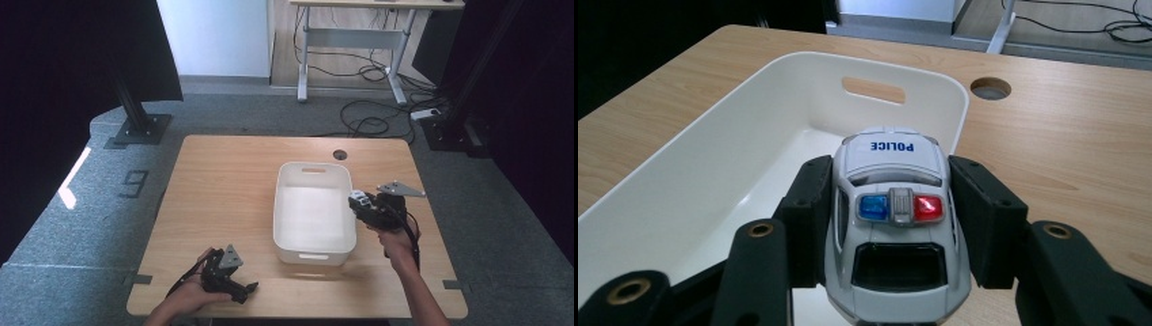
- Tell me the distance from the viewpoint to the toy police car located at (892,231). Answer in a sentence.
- Looking through the camera, the toy police car located at (892,231) is about 7.6 cm away.
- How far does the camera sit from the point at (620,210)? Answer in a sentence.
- The distance between the lens and the point at (620,210) is 20.7 cm.
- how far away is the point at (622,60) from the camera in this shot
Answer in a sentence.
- The point at (622,60) has a depth from the camera of 106.7 cm.
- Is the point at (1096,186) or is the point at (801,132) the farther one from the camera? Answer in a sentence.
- From the camera's viewpoint, the farther of the point at (1096,186) and the point at (801,132) is the point at (801,132).
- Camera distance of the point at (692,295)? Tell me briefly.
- The depth of the point at (692,295) is 6.2 cm.
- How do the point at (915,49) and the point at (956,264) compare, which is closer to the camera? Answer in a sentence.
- For the point at (915,49) versus the point at (956,264), closer to the camera is the point at (956,264).
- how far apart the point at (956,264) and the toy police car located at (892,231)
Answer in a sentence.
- The 3D distance between the point at (956,264) and the toy police car located at (892,231) comes to 1.8 cm.
